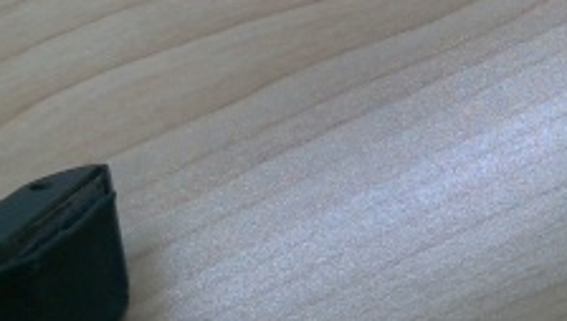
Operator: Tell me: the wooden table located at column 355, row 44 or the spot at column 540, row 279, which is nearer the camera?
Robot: The spot at column 540, row 279
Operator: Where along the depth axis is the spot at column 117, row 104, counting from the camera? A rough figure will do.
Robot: Approximately 14 centimeters
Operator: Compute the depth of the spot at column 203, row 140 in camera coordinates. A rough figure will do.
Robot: Approximately 14 centimeters
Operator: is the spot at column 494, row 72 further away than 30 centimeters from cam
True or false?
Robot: False
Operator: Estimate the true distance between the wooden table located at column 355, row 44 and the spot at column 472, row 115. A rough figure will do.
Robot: Approximately 3 centimeters
